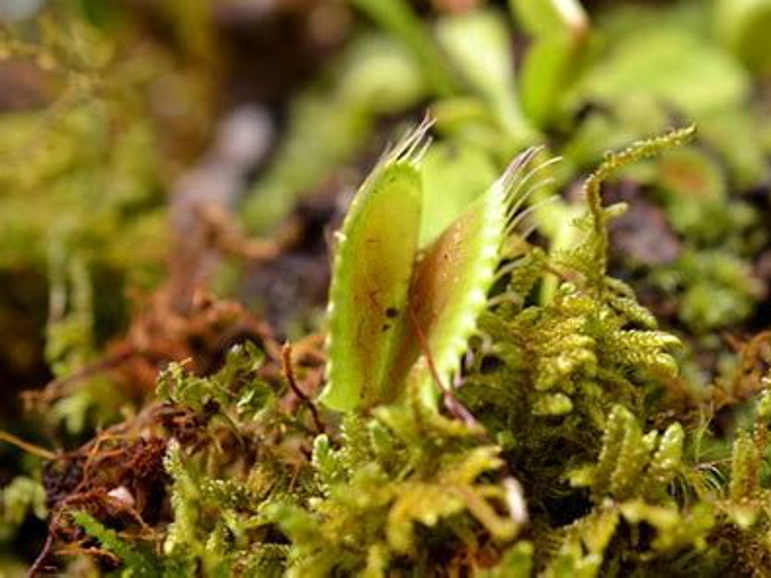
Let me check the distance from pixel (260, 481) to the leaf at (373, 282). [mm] roughly 16 millimetres
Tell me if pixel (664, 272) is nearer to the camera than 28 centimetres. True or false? true
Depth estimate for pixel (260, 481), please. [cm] I'd estimate 10.9 centimetres.
